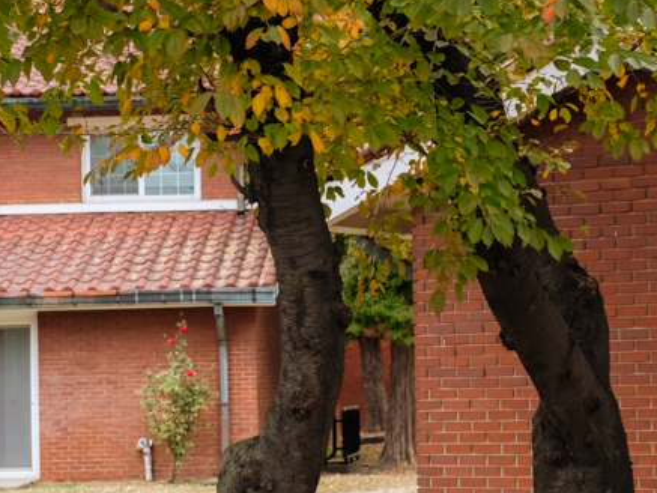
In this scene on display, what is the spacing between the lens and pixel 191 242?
22.6 meters

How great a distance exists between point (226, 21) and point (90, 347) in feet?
56.0

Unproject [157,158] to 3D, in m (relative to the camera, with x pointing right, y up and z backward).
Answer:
(-0.80, 0.42, -6.78)

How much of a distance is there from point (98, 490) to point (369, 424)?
9186 mm

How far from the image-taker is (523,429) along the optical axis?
10.0 m

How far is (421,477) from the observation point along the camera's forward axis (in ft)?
34.0

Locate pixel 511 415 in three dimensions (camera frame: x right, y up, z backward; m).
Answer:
(1.32, -1.22, -10.08)

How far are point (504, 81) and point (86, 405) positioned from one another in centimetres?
1621

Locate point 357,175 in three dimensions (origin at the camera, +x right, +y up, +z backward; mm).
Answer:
(147, 363, -7175)

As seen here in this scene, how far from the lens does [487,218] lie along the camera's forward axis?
6443 mm

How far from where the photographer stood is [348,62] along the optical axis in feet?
20.2

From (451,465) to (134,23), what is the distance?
16.8 ft

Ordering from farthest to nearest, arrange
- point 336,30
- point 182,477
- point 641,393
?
point 182,477 → point 641,393 → point 336,30

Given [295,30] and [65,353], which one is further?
[65,353]

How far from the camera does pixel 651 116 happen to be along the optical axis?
7.93 metres

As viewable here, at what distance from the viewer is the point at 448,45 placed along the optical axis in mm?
7052

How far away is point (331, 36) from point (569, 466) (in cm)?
369

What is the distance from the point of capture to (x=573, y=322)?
28.3 feet

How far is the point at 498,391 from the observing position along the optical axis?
33.2 ft

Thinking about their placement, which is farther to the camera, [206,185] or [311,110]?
[206,185]

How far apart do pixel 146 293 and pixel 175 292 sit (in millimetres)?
418

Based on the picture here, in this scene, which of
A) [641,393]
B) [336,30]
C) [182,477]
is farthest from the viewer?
[182,477]
